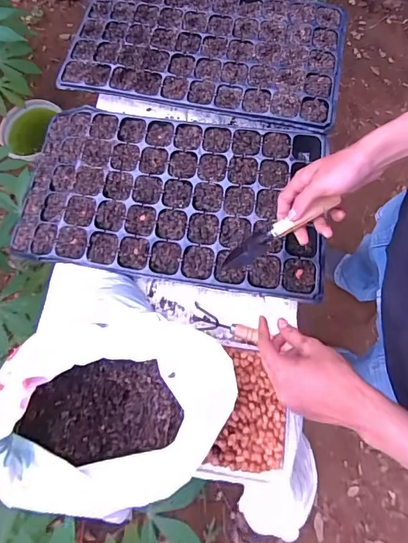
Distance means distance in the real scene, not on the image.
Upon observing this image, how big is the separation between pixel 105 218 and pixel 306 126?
37.4 cm

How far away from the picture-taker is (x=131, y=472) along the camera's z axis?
55.5 centimetres

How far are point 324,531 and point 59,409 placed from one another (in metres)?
1.023

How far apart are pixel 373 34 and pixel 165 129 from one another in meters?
1.515

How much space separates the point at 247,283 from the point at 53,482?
0.319 metres

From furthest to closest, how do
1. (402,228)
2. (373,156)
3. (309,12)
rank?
(309,12), (402,228), (373,156)

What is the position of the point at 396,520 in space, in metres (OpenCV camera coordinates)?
(0.508, 0.587, 1.373)

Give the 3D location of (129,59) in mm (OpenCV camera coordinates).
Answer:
(-148, -406, 716)

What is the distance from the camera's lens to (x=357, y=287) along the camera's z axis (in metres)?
1.331

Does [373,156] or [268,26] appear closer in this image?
[373,156]

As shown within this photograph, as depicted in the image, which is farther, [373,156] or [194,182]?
[194,182]

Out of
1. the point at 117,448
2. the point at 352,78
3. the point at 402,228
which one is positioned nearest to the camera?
the point at 402,228

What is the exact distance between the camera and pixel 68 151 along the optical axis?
28.41 inches

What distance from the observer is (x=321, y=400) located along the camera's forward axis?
1.650 ft

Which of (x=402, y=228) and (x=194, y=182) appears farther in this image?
(x=194, y=182)

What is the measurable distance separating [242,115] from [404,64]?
140.8 centimetres

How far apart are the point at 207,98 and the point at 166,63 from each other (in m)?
0.115

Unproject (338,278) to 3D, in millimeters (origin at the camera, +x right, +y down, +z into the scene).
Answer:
(431, -7, 1409)

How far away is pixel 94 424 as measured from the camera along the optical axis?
62.2cm

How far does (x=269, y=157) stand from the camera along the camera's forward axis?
0.677 meters

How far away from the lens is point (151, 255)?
69.2 centimetres

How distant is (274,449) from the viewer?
2.183 feet

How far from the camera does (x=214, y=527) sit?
135.2cm
